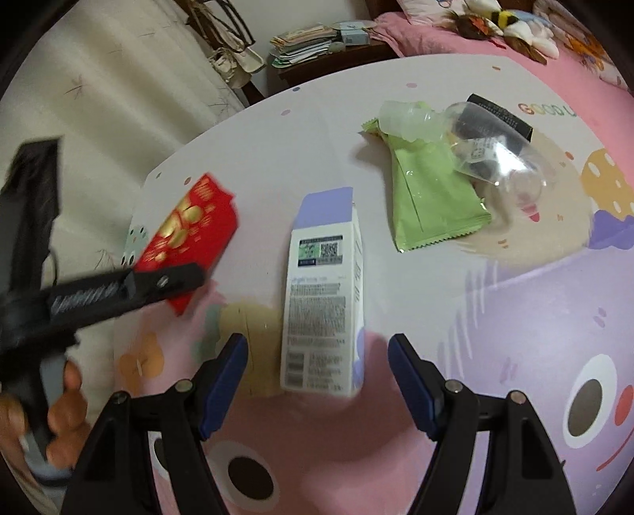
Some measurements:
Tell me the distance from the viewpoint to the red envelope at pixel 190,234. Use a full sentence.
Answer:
The depth of the red envelope at pixel 190,234 is 15.4 centimeters.
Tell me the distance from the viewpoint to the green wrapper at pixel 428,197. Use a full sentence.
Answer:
The depth of the green wrapper at pixel 428,197 is 13.3 centimeters.
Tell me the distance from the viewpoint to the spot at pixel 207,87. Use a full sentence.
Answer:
The depth of the spot at pixel 207,87 is 48.9 centimeters.
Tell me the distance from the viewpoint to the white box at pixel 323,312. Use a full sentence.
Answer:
The depth of the white box at pixel 323,312 is 11.2 centimeters.
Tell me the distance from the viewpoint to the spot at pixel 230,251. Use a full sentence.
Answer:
The depth of the spot at pixel 230,251 is 19.2 centimeters.
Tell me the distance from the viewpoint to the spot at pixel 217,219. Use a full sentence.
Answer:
The depth of the spot at pixel 217,219 is 17.2 centimeters.
